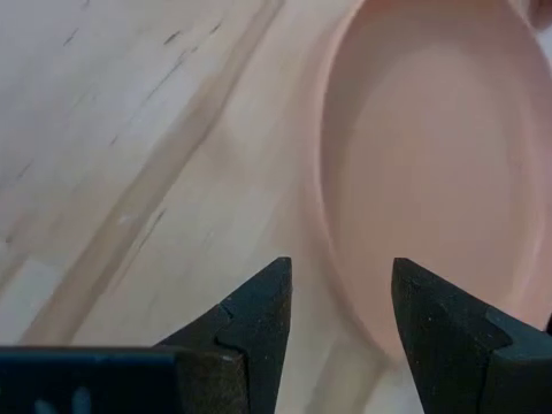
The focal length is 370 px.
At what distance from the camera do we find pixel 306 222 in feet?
0.461

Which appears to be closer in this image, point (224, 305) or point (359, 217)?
point (224, 305)

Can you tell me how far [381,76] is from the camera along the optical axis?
0.517 feet

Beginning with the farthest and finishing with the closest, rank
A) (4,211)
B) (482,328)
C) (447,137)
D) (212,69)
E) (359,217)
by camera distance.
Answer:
(447,137) > (359,217) > (212,69) > (4,211) > (482,328)

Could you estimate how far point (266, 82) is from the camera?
0.441ft

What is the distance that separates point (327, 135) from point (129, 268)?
8.2 centimetres

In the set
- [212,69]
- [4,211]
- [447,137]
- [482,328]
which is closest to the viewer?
[482,328]

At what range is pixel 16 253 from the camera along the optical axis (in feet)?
0.326

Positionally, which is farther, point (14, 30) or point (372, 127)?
point (372, 127)

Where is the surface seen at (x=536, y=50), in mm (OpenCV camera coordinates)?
(142, -86, 190)

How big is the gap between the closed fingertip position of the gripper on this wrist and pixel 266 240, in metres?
0.035

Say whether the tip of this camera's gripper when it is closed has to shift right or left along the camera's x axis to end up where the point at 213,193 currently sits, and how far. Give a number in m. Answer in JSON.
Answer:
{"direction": "left", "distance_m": 0.041}

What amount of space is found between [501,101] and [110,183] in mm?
207

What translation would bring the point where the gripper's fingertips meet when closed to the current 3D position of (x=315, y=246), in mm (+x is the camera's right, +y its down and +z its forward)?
(-6, -5, 34)

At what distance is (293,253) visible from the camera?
0.450ft

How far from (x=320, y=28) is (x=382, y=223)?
8.3 centimetres

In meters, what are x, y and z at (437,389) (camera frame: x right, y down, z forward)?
(0.033, 0.038, 0.073)

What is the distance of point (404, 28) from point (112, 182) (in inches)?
5.42

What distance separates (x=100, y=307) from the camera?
0.108 meters

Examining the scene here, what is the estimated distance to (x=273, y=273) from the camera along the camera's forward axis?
3.65 inches

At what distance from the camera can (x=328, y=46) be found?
0.148 m

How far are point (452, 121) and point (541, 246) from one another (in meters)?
0.100

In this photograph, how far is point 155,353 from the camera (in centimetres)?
3.7

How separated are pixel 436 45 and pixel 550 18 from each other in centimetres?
14.0

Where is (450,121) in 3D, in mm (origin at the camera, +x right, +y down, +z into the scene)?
(88, -44, 181)

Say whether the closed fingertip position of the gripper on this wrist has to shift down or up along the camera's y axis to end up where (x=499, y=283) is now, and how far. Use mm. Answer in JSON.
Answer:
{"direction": "down", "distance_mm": 23}

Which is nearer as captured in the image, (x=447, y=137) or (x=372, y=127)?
(x=372, y=127)
